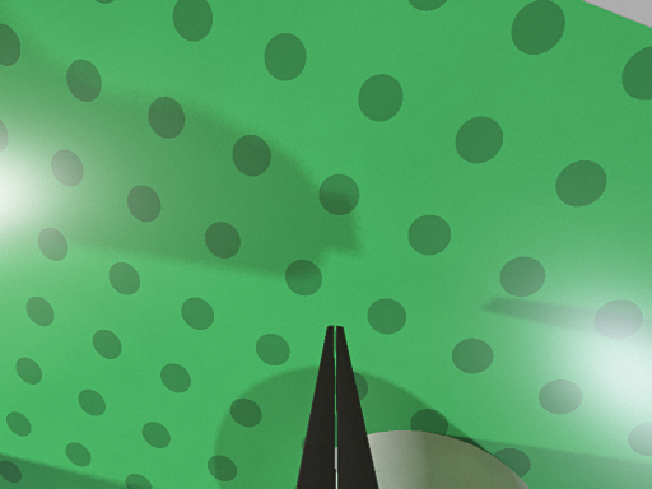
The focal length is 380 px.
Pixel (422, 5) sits 12 centimetres from the camera.
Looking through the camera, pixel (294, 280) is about 15 centimetres away.
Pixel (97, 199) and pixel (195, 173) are 5 centimetres apart.
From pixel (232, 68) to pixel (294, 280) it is 8 centimetres.
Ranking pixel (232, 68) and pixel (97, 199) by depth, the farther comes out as pixel (97, 199).
